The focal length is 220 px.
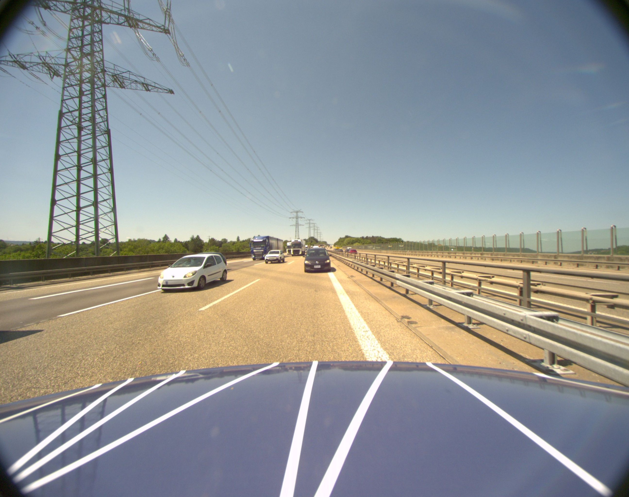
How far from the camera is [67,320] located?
5.85 meters

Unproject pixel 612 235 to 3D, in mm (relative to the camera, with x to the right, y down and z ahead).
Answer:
(24316, -1305, 18078)

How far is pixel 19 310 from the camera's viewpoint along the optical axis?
23.6 feet

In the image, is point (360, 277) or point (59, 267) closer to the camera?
point (360, 277)

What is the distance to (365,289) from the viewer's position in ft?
27.5

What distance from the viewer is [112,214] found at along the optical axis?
140ft

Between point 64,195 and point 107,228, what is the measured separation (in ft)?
26.1

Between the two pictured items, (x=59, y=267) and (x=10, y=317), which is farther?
(x=59, y=267)

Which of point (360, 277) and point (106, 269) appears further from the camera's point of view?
point (106, 269)

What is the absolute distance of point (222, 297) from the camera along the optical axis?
8173 millimetres

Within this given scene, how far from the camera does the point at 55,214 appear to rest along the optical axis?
3610 cm

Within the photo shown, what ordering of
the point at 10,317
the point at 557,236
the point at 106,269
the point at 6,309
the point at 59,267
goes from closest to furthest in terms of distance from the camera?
the point at 10,317, the point at 6,309, the point at 59,267, the point at 106,269, the point at 557,236

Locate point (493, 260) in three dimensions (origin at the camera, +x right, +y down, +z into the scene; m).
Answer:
(24.04, 1.32, 29.85)

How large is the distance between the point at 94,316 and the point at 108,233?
50338 mm

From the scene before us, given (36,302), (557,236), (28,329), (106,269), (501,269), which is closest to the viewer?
(28,329)

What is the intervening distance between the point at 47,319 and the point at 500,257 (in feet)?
122

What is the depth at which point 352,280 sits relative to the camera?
35.1 feet

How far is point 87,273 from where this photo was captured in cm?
1590

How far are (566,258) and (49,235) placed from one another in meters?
68.7

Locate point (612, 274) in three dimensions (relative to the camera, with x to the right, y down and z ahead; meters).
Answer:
(21.13, 1.70, 15.73)

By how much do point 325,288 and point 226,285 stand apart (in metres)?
5.28

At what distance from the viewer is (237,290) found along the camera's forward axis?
9.49 m

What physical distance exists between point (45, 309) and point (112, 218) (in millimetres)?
47621
